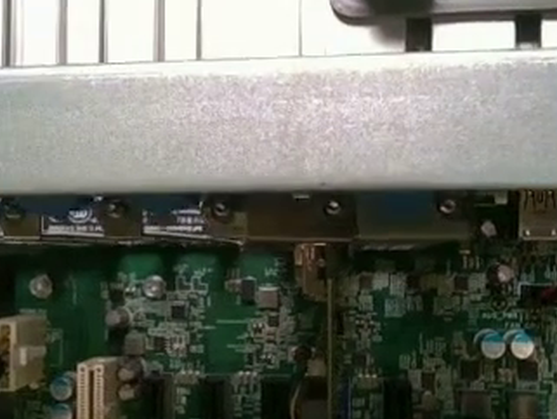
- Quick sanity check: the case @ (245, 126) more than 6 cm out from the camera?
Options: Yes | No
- Yes
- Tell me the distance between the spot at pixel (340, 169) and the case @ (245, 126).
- 1.3 cm
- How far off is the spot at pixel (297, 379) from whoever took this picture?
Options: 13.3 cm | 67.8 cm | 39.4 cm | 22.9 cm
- 22.9 cm
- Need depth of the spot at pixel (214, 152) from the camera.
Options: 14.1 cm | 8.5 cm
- 8.5 cm
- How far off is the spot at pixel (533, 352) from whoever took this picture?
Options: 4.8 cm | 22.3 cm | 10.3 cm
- 22.3 cm
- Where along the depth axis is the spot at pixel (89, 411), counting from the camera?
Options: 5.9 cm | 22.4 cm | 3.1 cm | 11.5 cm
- 22.4 cm
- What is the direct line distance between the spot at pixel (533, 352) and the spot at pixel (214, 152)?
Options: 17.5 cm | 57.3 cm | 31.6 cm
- 17.5 cm
